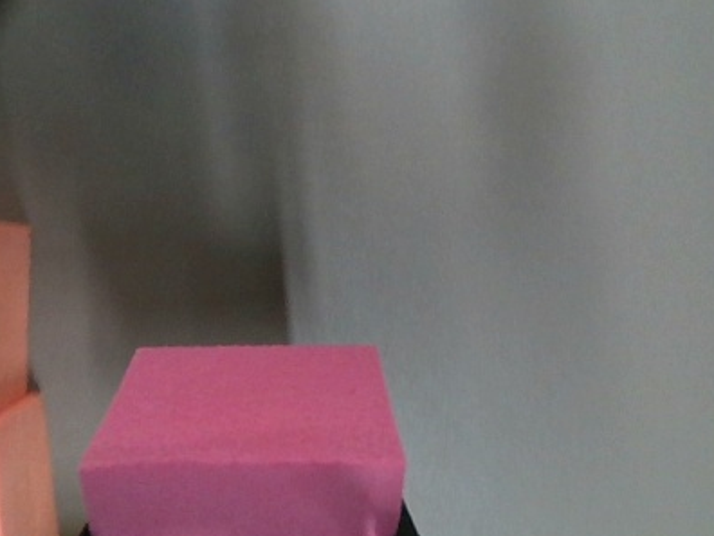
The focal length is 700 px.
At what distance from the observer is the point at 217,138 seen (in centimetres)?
26.3

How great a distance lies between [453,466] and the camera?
0.28m

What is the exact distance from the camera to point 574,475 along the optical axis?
0.29 metres

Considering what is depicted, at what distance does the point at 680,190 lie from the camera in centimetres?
29.6

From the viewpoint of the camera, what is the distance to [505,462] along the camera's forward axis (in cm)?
28.4

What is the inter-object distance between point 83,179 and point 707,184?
9.89 inches

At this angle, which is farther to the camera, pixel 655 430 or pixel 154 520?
pixel 655 430

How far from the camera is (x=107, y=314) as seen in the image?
0.26m

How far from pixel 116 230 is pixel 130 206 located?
0.034ft

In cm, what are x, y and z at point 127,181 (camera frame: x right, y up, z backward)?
(-8.7, 3.3, -25.7)

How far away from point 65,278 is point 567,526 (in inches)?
8.64

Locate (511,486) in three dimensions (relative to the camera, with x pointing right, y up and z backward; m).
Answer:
(0.061, -0.086, -0.284)

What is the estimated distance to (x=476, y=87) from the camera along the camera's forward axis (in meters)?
0.28

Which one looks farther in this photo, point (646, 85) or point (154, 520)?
point (646, 85)

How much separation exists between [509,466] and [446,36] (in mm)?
172

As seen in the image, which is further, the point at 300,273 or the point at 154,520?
the point at 300,273

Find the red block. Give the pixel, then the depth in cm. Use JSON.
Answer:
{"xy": [244, 508], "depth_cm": 12.3}

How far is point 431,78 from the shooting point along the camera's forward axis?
27.7cm
